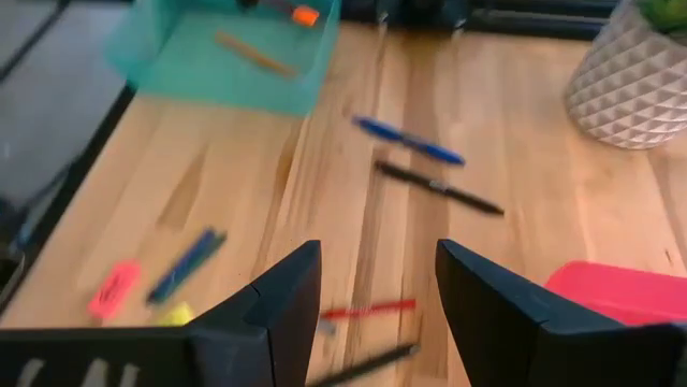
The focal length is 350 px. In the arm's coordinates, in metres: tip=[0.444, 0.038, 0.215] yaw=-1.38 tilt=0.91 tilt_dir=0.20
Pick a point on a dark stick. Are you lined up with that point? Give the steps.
Dark stick: at (360, 369)
Where the gripper would land if lowered vertically: (365, 351)
Error right in the image ≈ -0.006 m
Error up in the image ≈ -0.014 m
Image right, in the arm's axes = (cos(yaw), sin(yaw)) = (cos(-1.38), sin(-1.38)) = (0.190, -0.982)
Image up, in the arm's axes = (-sin(yaw), cos(yaw)) = (0.982, 0.190)
Move = error right × image right + error up × image up = -0.006 × (0.190, -0.982) + (-0.014) × (0.982, 0.190) = (-0.015, 0.003) m
Goal = tip + move = (0.444, 0.038) + (-0.015, 0.003) = (0.429, 0.041) m
Length of the move = √((-0.015)² + 0.003²) = 0.015 m
Lined up (within 0.02 m)? 0.015 < 0.02, so yes
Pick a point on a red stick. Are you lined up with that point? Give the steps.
Red stick: at (370, 310)
Where the gripper would land if lowered vertically: (365, 351)
Error right in the image ≈ 0.005 m
Error up in the image ≈ 0.035 m
Image right, in the arm's axes = (cos(yaw), sin(yaw)) = (cos(-1.38), sin(-1.38)) = (0.190, -0.982)
Image up, in the arm's axes = (-sin(yaw), cos(yaw)) = (0.982, 0.190)
Move = error right × image right + error up × image up = 0.005 × (0.190, -0.982) + 0.035 × (0.982, 0.190) = (0.035, 0.002) m
Goal = tip + move = (0.444, 0.038) + (0.035, 0.002) = (0.479, 0.040) m
Length of the move = √(0.035² + 0.002²) = 0.035 m
Lined up (within 0.02 m)? 0.035 ≥ 0.02, so no
